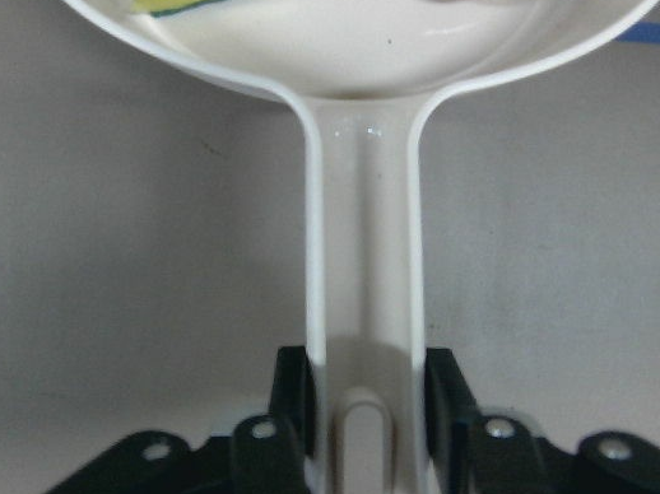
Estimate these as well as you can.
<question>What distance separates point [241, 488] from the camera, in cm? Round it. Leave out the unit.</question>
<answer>9</answer>
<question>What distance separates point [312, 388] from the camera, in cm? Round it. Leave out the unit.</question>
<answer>14</answer>
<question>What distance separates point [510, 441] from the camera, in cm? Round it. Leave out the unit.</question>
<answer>10</answer>
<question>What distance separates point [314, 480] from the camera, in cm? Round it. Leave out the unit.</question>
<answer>14</answer>
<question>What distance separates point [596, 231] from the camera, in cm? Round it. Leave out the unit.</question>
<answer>27</answer>
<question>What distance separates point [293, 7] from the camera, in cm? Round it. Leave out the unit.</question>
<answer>21</answer>
